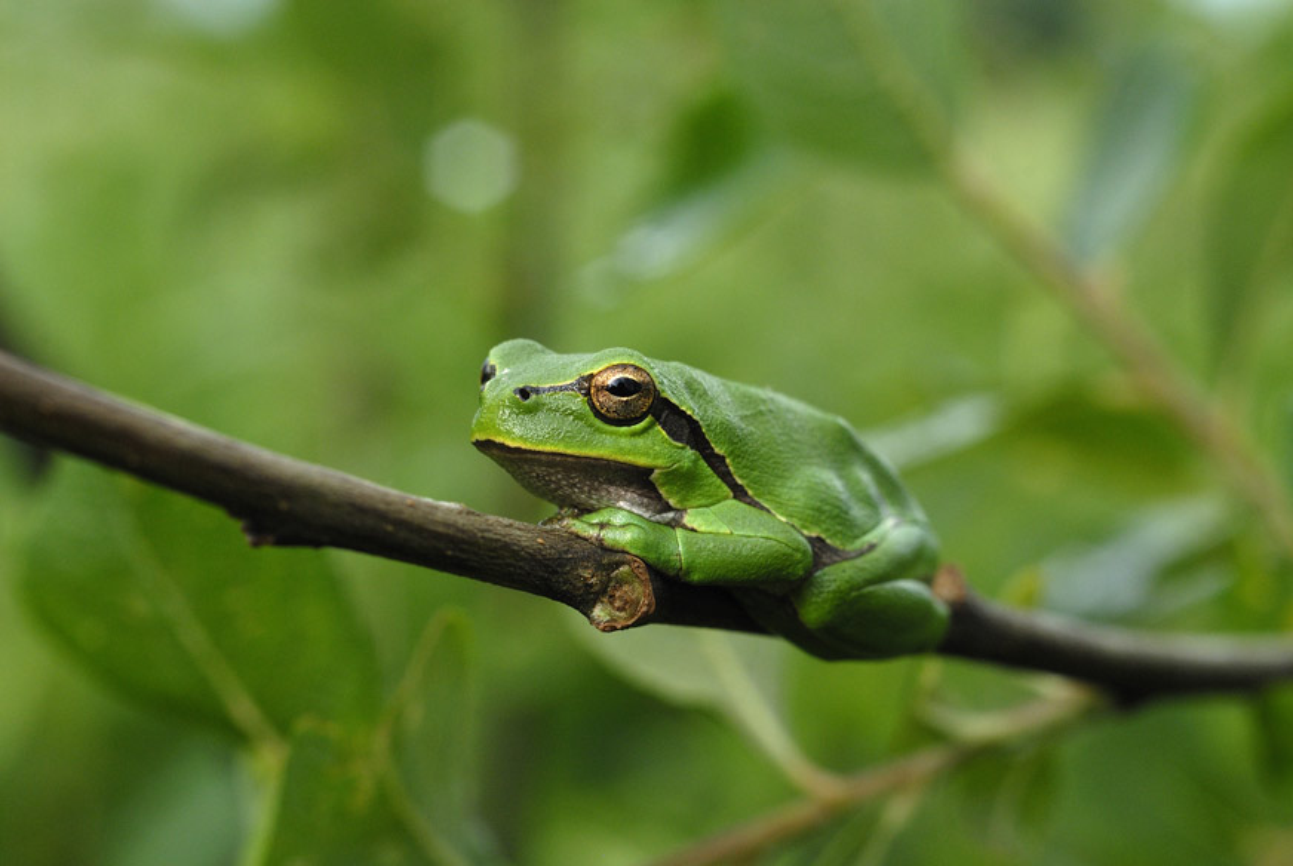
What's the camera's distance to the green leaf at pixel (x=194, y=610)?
about 0.176 m
